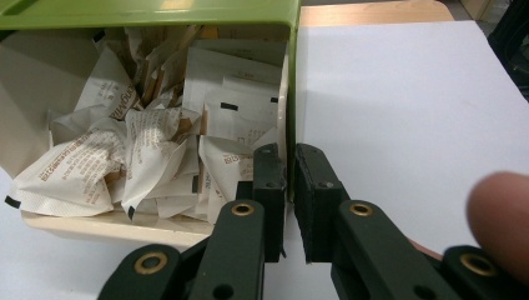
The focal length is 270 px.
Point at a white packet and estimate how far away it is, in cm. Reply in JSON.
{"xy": [59, 188], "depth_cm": 11.2}
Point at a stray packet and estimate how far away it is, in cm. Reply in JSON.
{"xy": [159, 128], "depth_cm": 12.4}
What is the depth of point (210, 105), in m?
0.13
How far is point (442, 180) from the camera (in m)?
0.18
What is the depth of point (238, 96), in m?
0.14
